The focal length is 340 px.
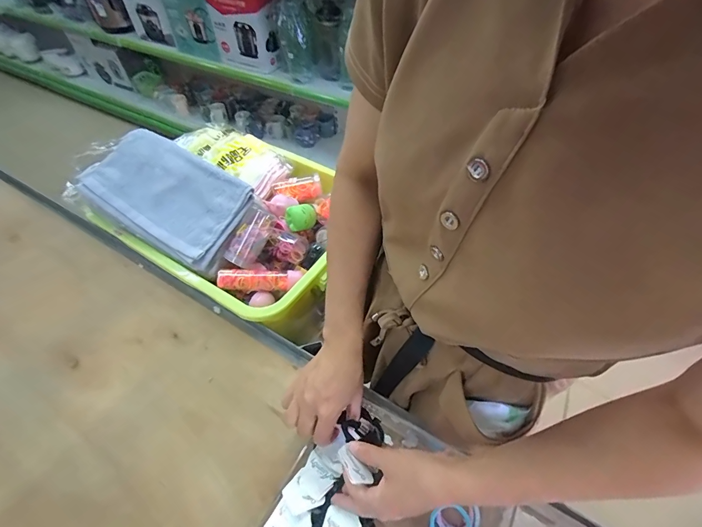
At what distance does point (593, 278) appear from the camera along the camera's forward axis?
16.7cm

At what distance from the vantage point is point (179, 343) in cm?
56.6

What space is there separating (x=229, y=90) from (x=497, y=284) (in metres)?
2.28

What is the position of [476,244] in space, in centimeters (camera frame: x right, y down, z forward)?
(7.9, -1.2, 21.5)

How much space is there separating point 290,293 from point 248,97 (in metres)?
1.85

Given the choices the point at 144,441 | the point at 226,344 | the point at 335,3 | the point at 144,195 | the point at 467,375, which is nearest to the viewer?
the point at 467,375

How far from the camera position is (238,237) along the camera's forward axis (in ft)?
2.02

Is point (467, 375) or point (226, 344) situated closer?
point (467, 375)

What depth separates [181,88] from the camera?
6.901ft

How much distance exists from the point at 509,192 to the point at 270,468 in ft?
1.49

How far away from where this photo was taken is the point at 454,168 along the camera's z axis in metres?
0.20

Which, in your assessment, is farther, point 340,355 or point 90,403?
point 90,403

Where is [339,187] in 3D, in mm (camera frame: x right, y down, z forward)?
(-13, -84, 376)

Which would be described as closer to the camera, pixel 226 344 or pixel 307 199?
pixel 226 344

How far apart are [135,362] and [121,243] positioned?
0.842 feet

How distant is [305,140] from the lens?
5.876 feet

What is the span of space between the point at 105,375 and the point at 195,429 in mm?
175

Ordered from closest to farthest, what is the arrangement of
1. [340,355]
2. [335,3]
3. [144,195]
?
[340,355]
[144,195]
[335,3]

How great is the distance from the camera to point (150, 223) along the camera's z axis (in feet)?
2.09

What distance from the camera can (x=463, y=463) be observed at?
321mm

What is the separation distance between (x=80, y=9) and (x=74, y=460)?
2217 mm

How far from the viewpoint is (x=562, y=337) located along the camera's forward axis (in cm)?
19.7

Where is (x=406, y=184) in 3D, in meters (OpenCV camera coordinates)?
(0.039, -0.055, 0.239)
